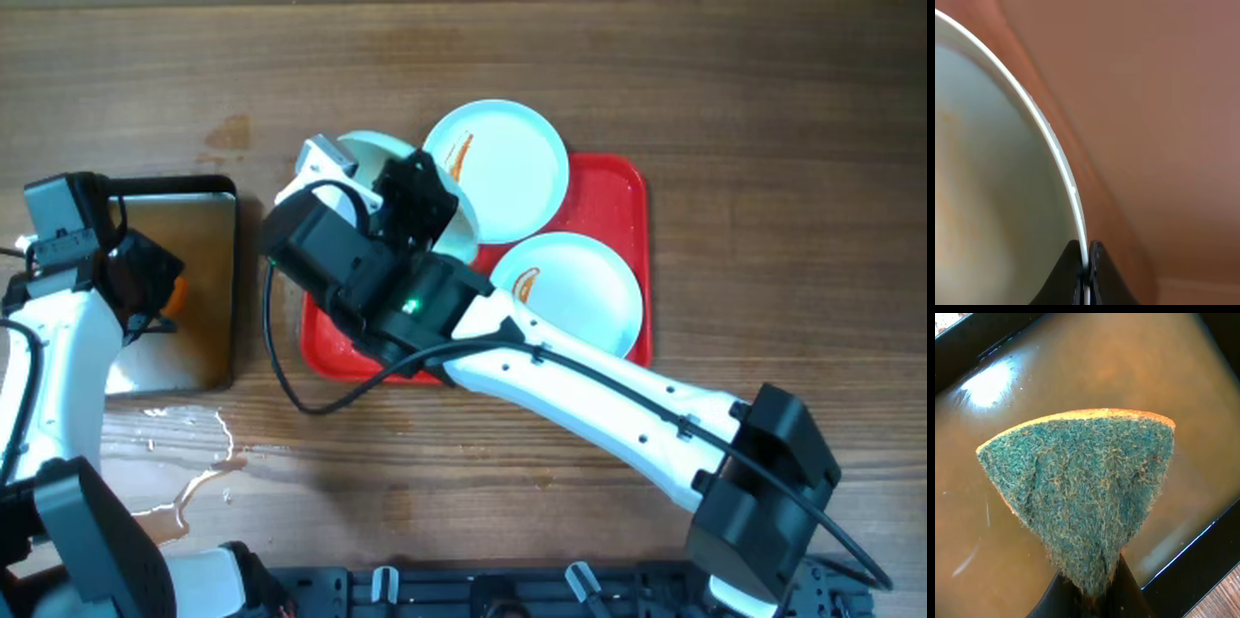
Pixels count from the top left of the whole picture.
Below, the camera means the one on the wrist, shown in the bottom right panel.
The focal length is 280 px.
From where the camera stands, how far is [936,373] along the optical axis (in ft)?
0.453

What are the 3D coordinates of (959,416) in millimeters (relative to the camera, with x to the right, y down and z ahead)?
(-72, -27, 156)

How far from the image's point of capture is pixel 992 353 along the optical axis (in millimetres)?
157

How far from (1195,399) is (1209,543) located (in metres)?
0.095

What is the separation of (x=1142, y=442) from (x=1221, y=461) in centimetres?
13.6

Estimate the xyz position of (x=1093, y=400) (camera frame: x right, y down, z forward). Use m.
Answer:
(0.004, -0.040, 0.169)

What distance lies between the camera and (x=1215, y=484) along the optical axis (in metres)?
0.188

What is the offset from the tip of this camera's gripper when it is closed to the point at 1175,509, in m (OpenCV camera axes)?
(0.057, -0.005, 0.089)

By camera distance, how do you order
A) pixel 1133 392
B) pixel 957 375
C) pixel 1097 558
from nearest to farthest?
pixel 1097 558, pixel 957 375, pixel 1133 392

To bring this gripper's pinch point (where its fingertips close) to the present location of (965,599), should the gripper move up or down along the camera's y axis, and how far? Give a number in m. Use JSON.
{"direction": "down", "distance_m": 0.045}

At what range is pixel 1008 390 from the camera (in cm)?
16.0

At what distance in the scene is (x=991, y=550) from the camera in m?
0.164

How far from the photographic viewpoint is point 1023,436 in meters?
0.075

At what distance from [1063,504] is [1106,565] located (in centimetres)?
1.9

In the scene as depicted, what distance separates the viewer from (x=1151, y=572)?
7.19 inches

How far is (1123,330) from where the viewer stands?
170 mm

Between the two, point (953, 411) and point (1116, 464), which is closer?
point (1116, 464)

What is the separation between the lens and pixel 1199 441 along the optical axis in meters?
0.184

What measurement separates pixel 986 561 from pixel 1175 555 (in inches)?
4.78

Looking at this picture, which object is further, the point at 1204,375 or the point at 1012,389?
the point at 1204,375

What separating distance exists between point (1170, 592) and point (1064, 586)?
0.398 ft

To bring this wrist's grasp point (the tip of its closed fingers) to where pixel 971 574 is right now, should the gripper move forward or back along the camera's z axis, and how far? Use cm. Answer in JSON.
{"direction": "forward", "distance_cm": 6.8}

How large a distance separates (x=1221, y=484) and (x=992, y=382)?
162mm

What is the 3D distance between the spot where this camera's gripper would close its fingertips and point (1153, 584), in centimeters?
10.3

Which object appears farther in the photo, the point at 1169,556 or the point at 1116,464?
the point at 1169,556

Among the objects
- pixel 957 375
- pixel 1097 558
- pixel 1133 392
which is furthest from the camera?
pixel 1133 392

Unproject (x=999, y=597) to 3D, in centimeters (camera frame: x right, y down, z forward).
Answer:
(-5.3, 8.0, 16.7)
